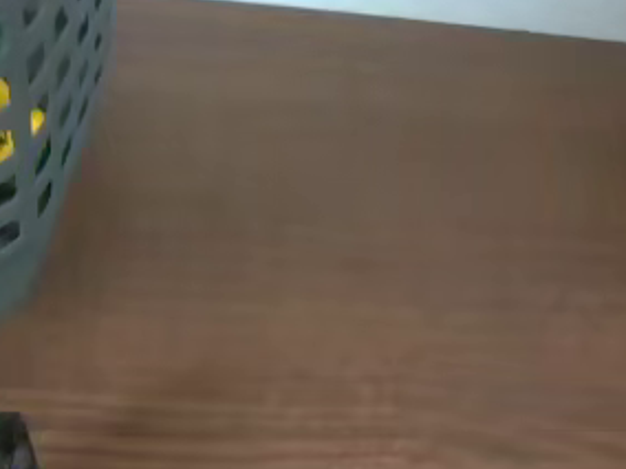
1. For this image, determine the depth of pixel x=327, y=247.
39.3 centimetres
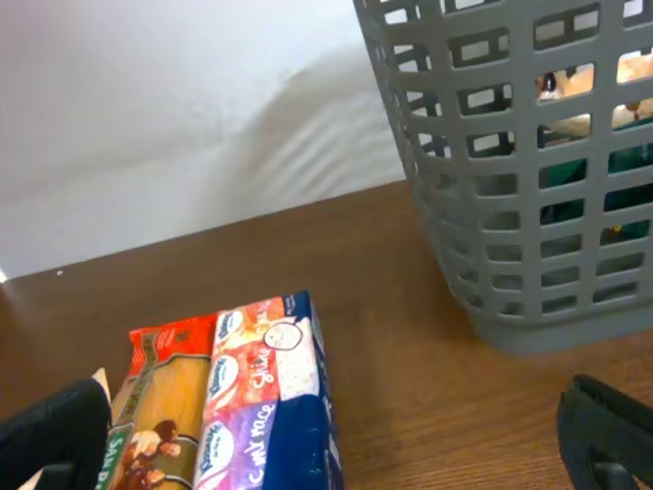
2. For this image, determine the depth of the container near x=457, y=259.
27.9 centimetres
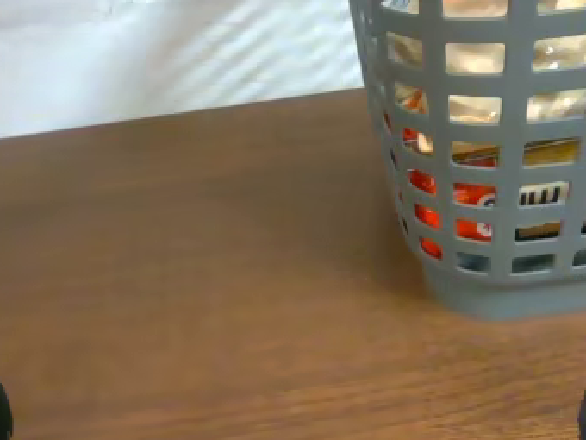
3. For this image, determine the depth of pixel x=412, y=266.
36.8 centimetres
